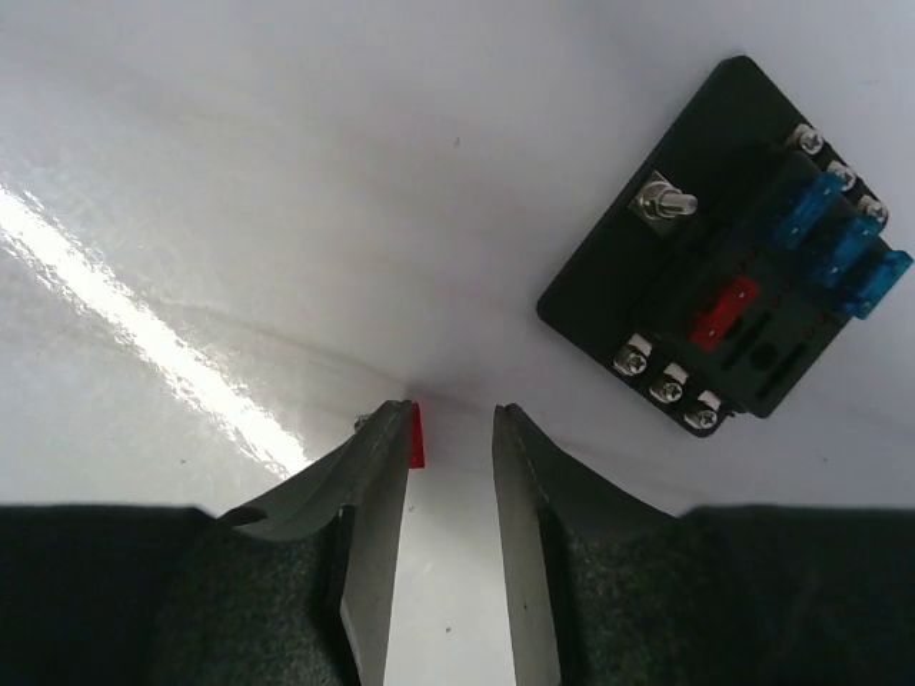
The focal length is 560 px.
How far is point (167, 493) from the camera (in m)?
0.15
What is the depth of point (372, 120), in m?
0.13
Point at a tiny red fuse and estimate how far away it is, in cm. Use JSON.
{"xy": [712, 322], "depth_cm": 13.4}
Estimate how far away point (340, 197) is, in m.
0.14
